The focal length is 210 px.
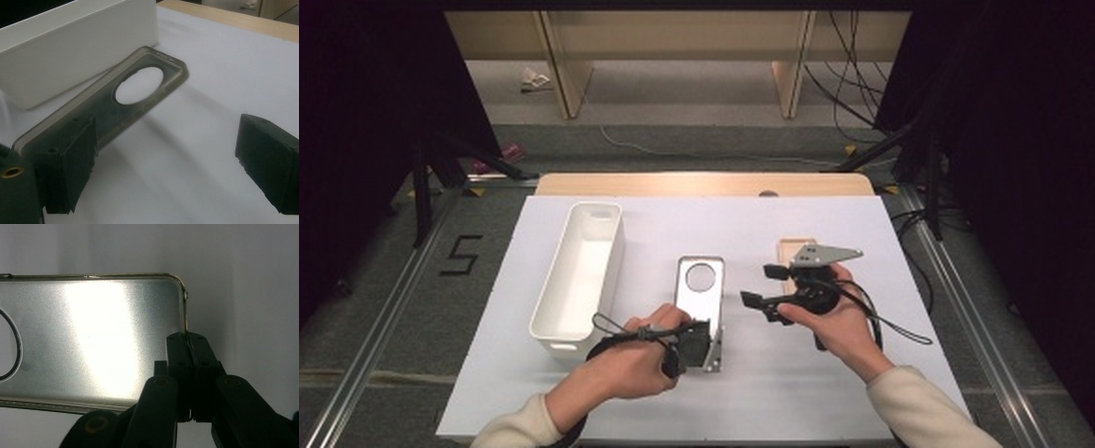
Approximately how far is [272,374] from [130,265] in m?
0.138

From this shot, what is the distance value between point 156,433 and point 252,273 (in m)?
0.128

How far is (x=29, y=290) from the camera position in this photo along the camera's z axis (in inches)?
4.33

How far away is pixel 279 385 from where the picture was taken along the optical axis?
133 millimetres

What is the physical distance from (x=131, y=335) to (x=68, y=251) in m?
0.142

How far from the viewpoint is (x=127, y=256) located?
17.5cm

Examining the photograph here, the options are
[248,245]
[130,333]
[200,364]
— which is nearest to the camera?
[200,364]

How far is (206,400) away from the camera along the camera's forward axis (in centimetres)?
7.4

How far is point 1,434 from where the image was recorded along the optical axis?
0.273m

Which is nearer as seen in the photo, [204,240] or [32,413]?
[204,240]

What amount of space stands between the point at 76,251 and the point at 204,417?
186mm

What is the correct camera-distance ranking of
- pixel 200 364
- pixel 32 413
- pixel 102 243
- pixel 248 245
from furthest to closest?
pixel 32 413
pixel 102 243
pixel 248 245
pixel 200 364

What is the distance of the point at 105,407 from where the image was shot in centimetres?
11.9

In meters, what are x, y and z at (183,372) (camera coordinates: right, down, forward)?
(0.012, 0.013, 0.074)

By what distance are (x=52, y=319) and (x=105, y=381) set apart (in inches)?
1.68

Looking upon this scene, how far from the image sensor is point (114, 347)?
109mm

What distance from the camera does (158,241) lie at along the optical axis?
162 millimetres

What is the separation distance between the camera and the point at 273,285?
13.0 cm

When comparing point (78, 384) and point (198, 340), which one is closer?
point (198, 340)

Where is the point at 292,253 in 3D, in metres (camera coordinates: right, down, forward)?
(0.092, -0.053, 0.124)

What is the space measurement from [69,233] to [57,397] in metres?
0.153

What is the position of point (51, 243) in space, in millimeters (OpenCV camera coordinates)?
(-96, -91, 210)

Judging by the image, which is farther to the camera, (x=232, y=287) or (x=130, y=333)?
(x=232, y=287)
